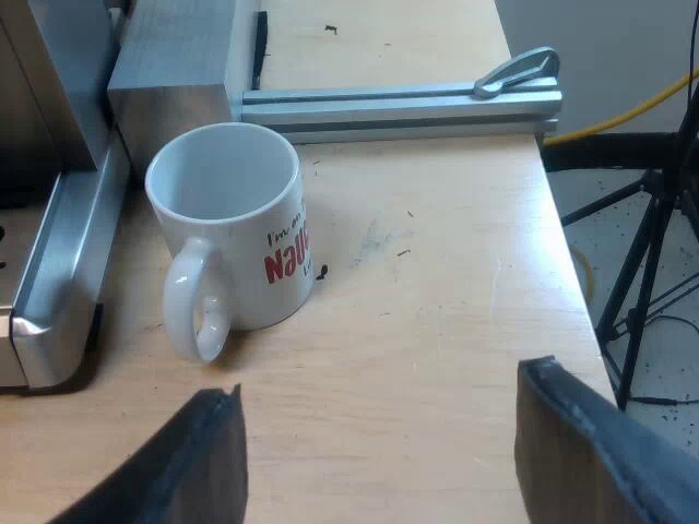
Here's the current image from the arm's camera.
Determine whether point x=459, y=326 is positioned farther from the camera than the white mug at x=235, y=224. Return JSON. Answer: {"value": true}
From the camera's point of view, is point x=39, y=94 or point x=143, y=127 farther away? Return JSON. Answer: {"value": "point x=143, y=127"}
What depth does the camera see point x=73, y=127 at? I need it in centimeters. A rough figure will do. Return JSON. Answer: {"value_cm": 40}
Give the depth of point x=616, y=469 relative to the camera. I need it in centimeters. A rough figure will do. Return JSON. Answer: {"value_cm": 8}
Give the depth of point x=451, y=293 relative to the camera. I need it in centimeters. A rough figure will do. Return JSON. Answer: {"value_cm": 42}
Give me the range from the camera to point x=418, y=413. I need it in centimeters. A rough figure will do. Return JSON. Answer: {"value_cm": 37}
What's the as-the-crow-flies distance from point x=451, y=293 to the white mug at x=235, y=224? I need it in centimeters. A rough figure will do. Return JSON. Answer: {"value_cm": 15}
